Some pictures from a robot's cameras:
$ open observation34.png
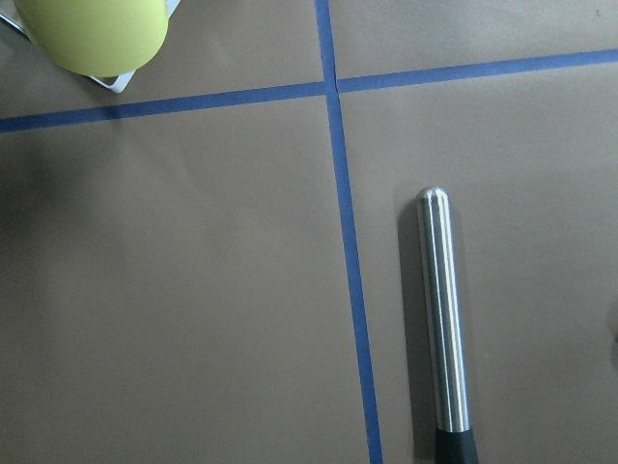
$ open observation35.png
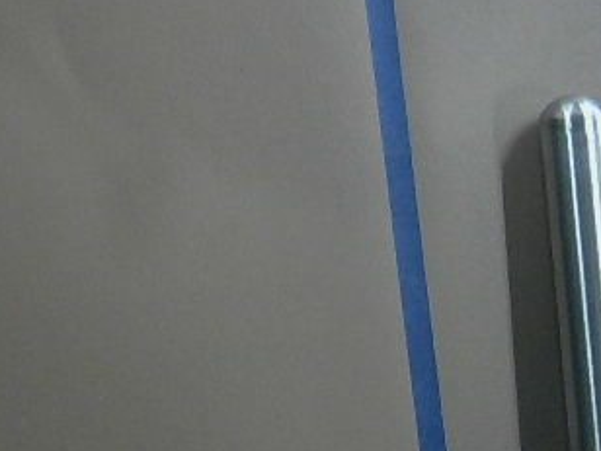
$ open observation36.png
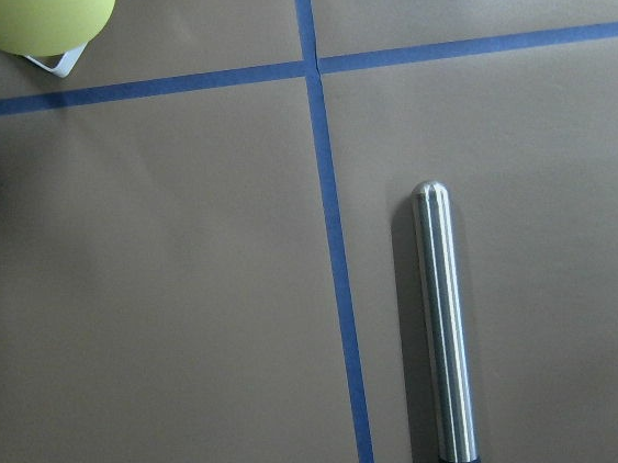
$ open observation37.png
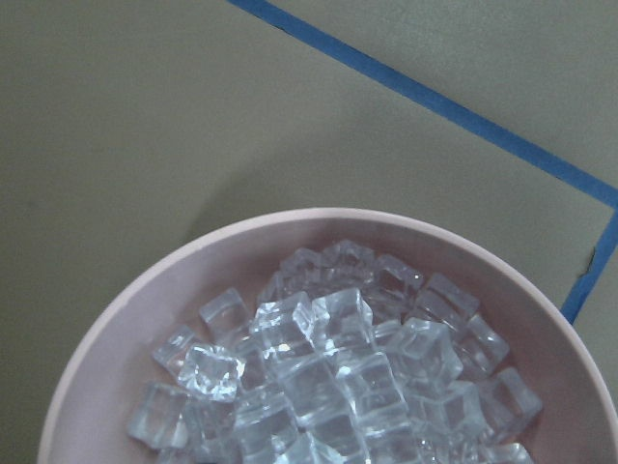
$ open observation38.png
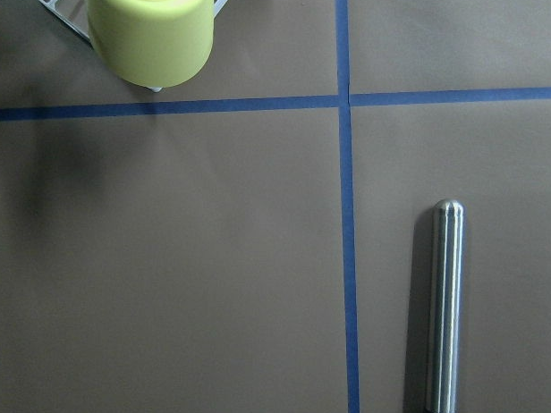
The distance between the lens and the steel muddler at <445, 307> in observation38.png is 34cm.
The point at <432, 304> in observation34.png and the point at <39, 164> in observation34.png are 30cm apart.
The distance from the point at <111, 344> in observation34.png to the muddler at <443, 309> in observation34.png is 24cm.
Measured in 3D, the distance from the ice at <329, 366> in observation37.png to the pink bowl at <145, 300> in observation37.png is 8cm.
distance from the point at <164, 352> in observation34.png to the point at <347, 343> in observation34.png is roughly 13cm
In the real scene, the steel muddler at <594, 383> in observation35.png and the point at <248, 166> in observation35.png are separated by 14cm, point to point.
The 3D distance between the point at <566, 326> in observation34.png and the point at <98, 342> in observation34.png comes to 35cm.
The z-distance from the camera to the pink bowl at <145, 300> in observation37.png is 16cm.
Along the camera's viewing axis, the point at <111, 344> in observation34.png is 33cm out.
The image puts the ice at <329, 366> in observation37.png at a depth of 19cm.
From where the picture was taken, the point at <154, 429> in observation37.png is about 20cm away.
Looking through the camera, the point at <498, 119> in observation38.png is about 34cm away.
